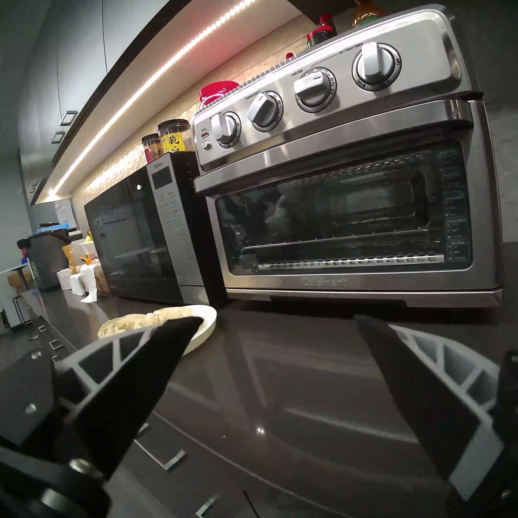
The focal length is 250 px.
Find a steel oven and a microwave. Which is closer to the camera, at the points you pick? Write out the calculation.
Steel oven: pixel (348, 177), depth ≈ 28.9 cm
Microwave: pixel (153, 238), depth ≈ 52.8 cm
Depths: 28.9 < 52.8
Closer: steel oven
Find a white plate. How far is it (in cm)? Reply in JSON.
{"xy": [209, 312], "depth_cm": 44.0}
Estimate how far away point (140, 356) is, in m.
0.075
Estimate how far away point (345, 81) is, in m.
0.253
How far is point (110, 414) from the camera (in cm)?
6.0
